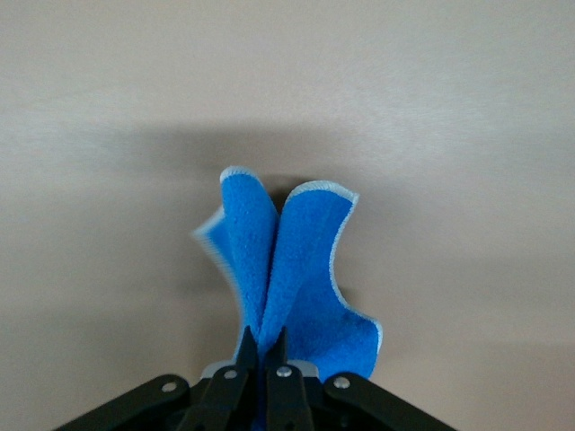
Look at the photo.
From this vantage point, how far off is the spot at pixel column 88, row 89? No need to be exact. approx. 24 cm
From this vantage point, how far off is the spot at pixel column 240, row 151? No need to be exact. approx. 24 cm
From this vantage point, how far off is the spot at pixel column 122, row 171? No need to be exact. approx. 25 cm
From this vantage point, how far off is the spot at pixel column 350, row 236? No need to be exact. approx. 25 cm
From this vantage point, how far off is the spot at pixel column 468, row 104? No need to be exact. approx. 22 cm
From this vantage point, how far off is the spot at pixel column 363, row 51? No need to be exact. approx. 22 cm
